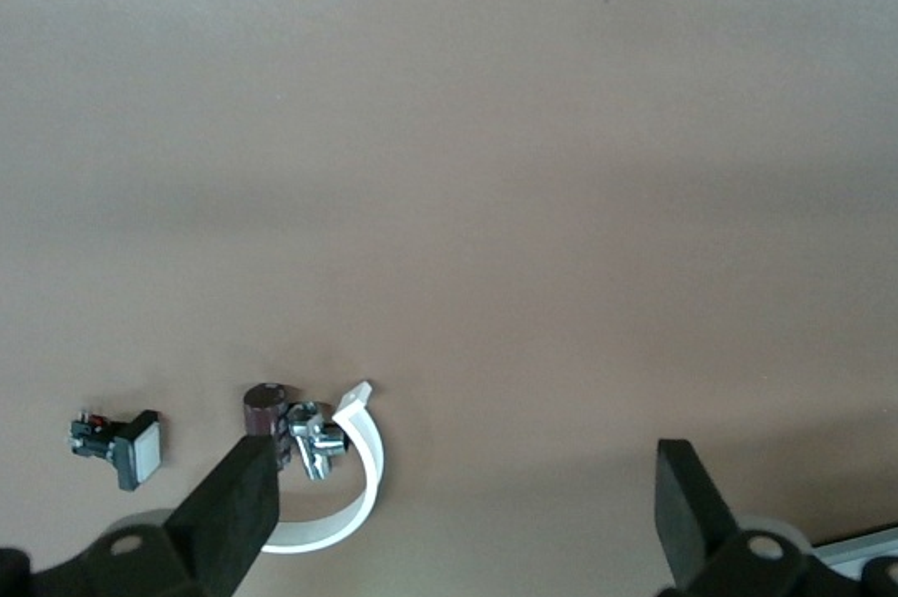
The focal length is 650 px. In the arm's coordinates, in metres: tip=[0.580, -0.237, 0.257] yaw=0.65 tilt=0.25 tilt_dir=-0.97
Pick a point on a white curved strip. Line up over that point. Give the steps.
White curved strip: pixel (292, 538)
Going straight down, the gripper lands at: (493, 190)
Offset right in the picture ~ -0.168 m
Offset up in the picture ~ -0.282 m
Picture right, in the arm's axes = (cos(yaw), sin(yaw)) = (cos(0.65), sin(0.65)) = (0.796, 0.605)
Picture up, in the arm's axes = (-sin(yaw), cos(yaw)) = (-0.605, 0.796)
Move = offset right * picture right + offset up * picture up = -0.168 * (0.796, 0.605) + (-0.282) * (-0.605, 0.796) = (0.037, -0.326) m
New position = tip + move = (0.580, -0.237) + (0.037, -0.326) = (0.617, -0.563) m
Distance to move = sqrt(0.037**2 + (-0.326)**2) = 0.328 m
Already lined up (within 0.02 m)? 0.328 >= 0.02, so no
